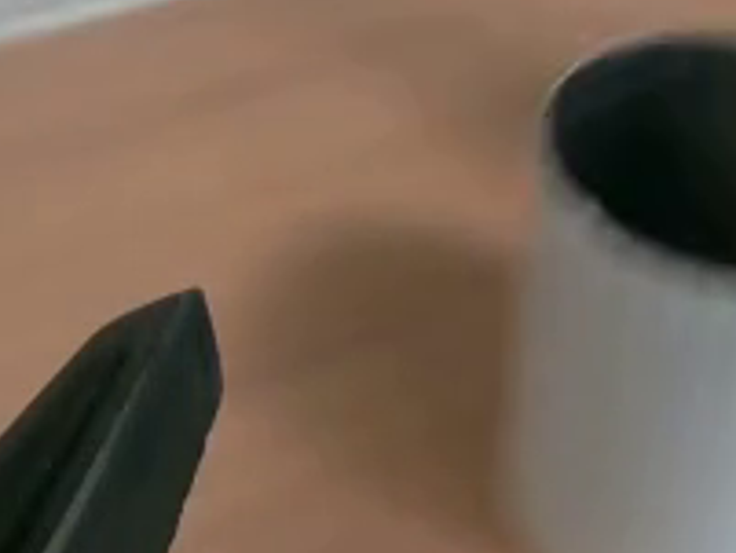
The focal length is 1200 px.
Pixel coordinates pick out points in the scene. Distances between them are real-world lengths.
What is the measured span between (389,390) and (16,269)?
0.688 ft

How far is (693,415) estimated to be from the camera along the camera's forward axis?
1.276 ft

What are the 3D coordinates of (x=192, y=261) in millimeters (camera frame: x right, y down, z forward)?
(-88, -7, 649)

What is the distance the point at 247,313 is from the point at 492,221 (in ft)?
0.490

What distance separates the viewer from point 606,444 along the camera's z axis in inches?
16.86

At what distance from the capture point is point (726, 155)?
0.460 metres

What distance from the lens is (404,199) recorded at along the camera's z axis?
68.8cm

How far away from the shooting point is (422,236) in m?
0.665

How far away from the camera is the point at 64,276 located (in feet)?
2.122

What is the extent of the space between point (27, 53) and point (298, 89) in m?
0.171

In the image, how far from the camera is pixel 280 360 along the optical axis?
1.968 feet

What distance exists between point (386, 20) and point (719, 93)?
1.345ft

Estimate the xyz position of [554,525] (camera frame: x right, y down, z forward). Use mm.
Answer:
(80, 104, 487)

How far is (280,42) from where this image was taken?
801 millimetres

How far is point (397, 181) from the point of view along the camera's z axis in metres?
0.698

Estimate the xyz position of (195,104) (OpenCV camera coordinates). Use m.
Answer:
(-0.098, -0.103, 0.756)

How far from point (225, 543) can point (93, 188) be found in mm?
254
